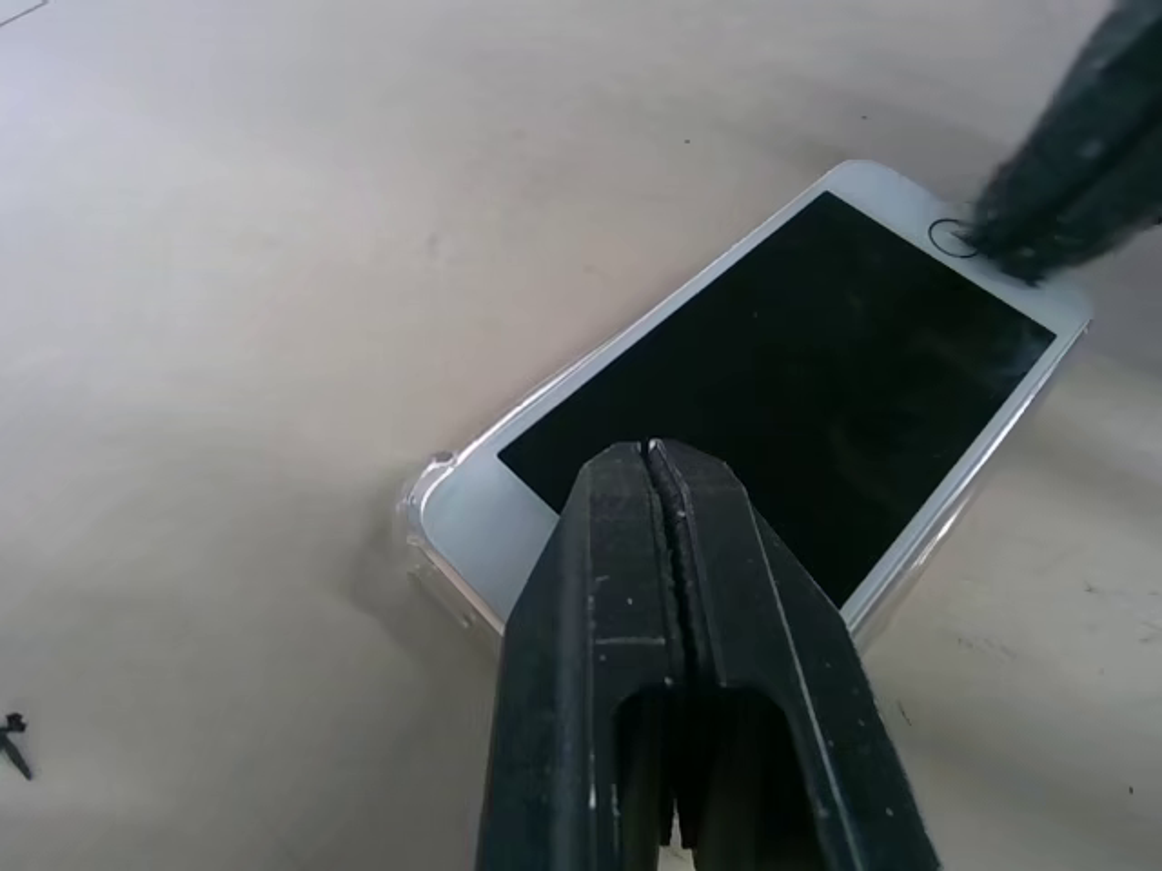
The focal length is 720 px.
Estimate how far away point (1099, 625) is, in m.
0.110
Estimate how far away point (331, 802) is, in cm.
8.3
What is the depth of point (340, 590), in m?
0.098
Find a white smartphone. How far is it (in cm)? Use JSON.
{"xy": [854, 276], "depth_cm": 13.6}
